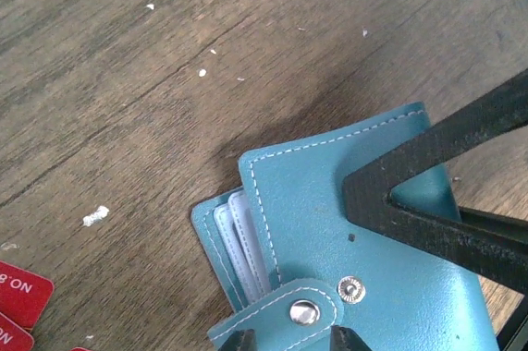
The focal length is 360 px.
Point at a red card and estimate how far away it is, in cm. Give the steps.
Location: (22, 293)
Edges: (6, 315), (24, 270)
Size in pixels = sqrt((24 - 6)**2 + (315 - 270)**2) = 48 px
Real size ~ 1.4 cm
Distance = focal length * real size / size in pixels = 360 * 1.4 / 48 = 10.5 cm
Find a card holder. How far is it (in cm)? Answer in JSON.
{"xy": [421, 316], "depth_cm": 11.3}
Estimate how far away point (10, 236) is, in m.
0.109
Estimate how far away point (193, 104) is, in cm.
12.7
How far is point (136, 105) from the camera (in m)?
0.121
